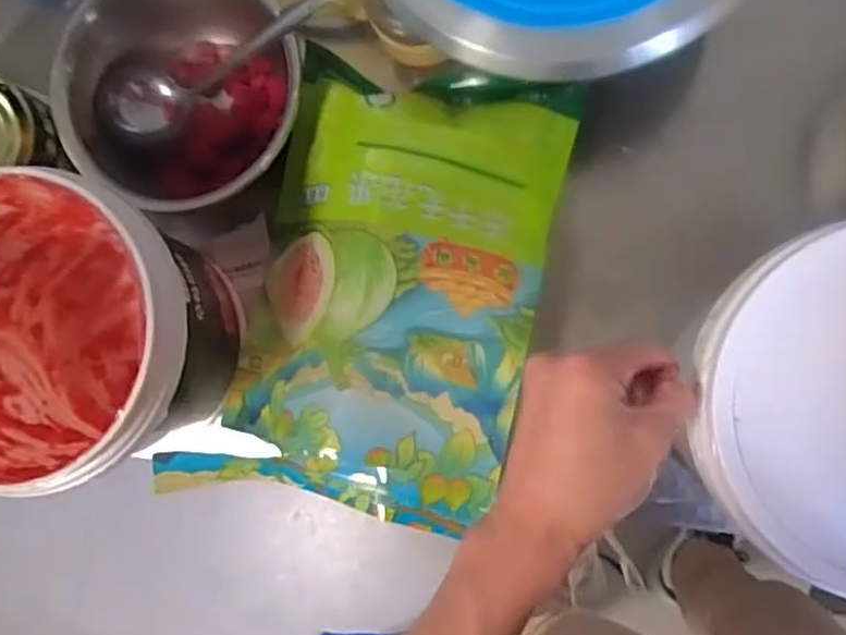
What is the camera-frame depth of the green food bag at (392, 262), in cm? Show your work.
Edges: (504, 89), (407, 526)
Real size across the line of sight ~ 34.3 cm
Apparent size = sqrt((504 - 407)**2 + (526 - 89)**2) = 448 px
Focal length ~ 720 px
Depth = focal length * real size / apparent size = 720 * 34.3 / 448 = 55.1 cm
